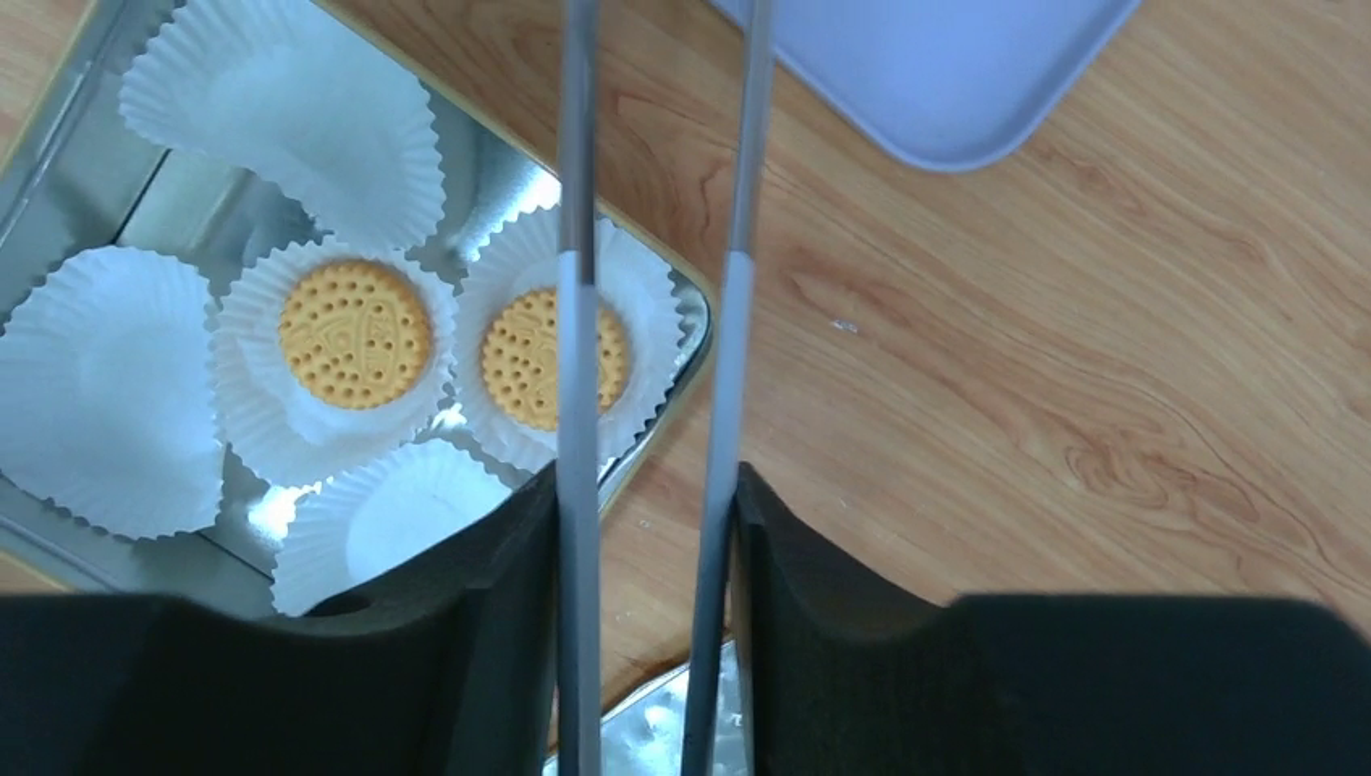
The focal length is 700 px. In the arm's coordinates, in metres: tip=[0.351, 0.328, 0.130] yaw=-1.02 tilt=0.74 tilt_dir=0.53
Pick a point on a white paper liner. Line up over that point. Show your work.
White paper liner: at (112, 448)
Spot straight below the gripper: (657, 407)
Error right in the image ≈ -0.188 m
Error up in the image ≈ -0.014 m
Image right, in the arm's axes = (cos(yaw), sin(yaw)) = (cos(-1.02), sin(-1.02)) = (0.523, -0.852)
Image up, in the arm's axes = (-sin(yaw), cos(yaw)) = (0.852, 0.523)
Move = error right × image right + error up × image up = -0.188 × (0.523, -0.852) + (-0.014) × (0.852, 0.523) = (-0.110, 0.153) m
Target = tip + move = (0.351, 0.328) + (-0.110, 0.153) = (0.241, 0.481) m
Length of the move = √((-0.110)² + 0.153²) = 0.188 m
Lined up before moving (within 0.02 m)? 0.188 ≥ 0.02, so no
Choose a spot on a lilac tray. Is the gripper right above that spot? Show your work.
Lilac tray: at (944, 73)
Spot straight below the gripper: (657, 407)
Error right in the image ≈ 0.097 m
Error up in the image ≈ 0.113 m
Image right, in the arm's axes = (cos(yaw), sin(yaw)) = (cos(-1.02), sin(-1.02)) = (0.523, -0.852)
Image up, in the arm's axes = (-sin(yaw), cos(yaw)) = (0.852, 0.523)
Move = error right × image right + error up × image up = 0.097 × (0.523, -0.852) + 0.113 × (0.852, 0.523) = (0.147, -0.024) m
Target = tip + move = (0.351, 0.328) + (0.147, -0.024) = (0.498, 0.304) m
Length of the move = √(0.147² + (-0.024)²) = 0.149 m
Lined up (within 0.02 m)? 0.149 ≥ 0.02, so no
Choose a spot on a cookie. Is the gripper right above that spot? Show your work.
Cookie: at (354, 327)
Spot straight below the gripper: (657, 407)
Error right in the image ≈ -0.100 m
Error up in the image ≈ 0.028 m
Image right, in the arm's axes = (cos(yaw), sin(yaw)) = (cos(-1.02), sin(-1.02)) = (0.523, -0.852)
Image up, in the arm's axes = (-sin(yaw), cos(yaw)) = (0.852, 0.523)
Move = error right × image right + error up × image up = -0.100 × (0.523, -0.852) + 0.028 × (0.852, 0.523) = (-0.028, 0.100) m
Target = tip + move = (0.351, 0.328) + (-0.028, 0.100) = (0.323, 0.428) m
Length of the move = √((-0.028)² + 0.100²) = 0.104 m
Lined up (within 0.02 m)? 0.104 ≥ 0.02, so no
